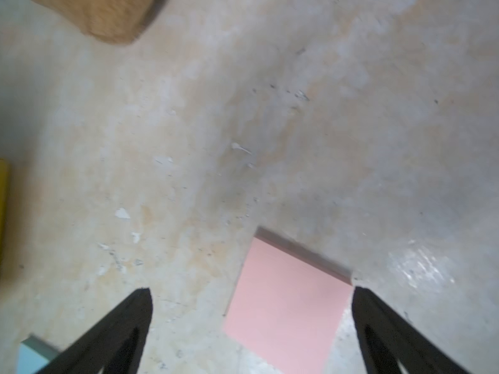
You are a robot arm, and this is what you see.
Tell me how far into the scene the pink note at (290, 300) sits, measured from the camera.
16.4 cm
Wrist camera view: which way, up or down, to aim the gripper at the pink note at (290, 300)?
down
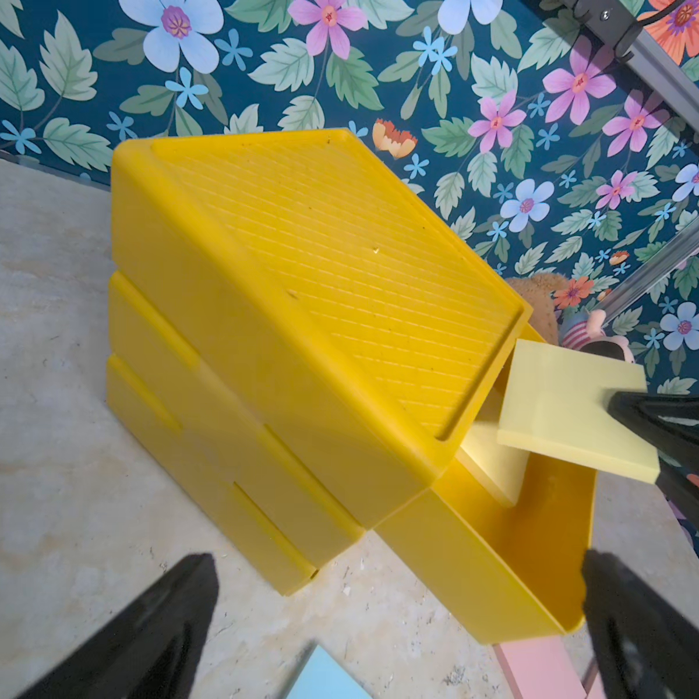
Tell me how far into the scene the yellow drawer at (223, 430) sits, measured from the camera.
22.8 cm
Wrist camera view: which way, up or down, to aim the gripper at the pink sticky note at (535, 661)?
down
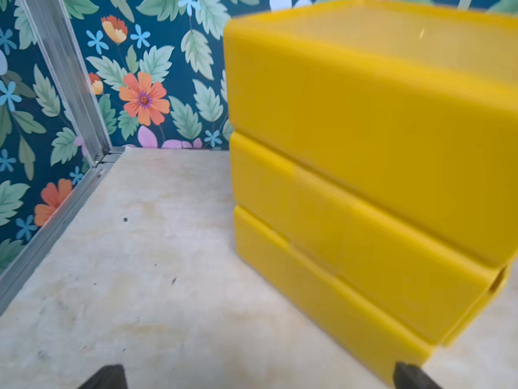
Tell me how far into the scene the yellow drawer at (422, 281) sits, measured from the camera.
17.4 cm
